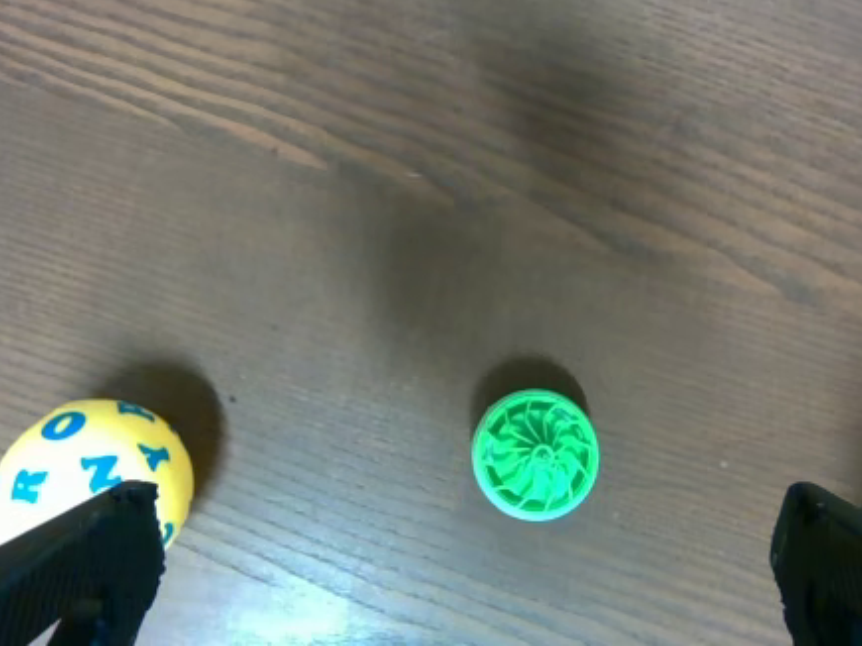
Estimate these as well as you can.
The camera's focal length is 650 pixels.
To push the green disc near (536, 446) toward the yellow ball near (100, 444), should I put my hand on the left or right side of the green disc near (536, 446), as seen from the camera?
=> Right
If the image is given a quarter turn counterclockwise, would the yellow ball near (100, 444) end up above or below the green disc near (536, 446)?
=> Below
